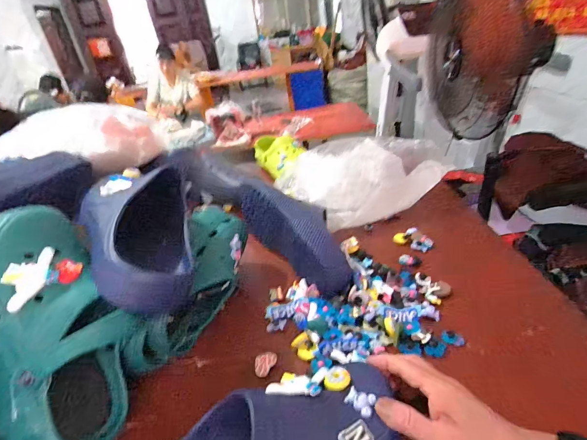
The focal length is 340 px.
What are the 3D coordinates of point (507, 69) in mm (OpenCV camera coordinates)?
(570, -399, 909)

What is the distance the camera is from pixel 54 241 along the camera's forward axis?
0.358 metres

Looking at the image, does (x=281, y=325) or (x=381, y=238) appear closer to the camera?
(x=281, y=325)

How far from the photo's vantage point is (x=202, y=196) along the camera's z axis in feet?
2.598

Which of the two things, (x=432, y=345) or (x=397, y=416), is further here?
(x=432, y=345)

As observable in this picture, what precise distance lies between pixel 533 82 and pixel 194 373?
1.982 meters

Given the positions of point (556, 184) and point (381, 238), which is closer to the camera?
point (381, 238)

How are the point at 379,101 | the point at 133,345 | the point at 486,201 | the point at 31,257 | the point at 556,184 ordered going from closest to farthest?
the point at 31,257 → the point at 133,345 → the point at 556,184 → the point at 486,201 → the point at 379,101

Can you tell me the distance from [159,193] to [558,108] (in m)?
1.794

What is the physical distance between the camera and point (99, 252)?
352 millimetres

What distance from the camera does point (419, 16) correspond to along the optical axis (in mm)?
1632

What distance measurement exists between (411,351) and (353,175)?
1.108ft

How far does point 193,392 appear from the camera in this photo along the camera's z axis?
0.405 metres

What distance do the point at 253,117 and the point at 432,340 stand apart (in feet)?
7.526

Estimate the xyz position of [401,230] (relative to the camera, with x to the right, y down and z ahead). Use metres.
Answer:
(0.200, 0.020, 0.631)

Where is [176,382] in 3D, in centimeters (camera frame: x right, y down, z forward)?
(-14.1, 19.5, 41.1)

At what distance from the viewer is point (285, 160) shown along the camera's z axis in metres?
0.846

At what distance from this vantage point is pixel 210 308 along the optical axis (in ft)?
1.495

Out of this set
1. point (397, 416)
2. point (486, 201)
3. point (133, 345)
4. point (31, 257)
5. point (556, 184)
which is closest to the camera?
point (397, 416)

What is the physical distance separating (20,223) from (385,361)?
0.391 metres

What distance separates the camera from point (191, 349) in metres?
0.445

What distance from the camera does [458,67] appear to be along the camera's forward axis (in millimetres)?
984

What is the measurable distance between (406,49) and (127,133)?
4.700 ft
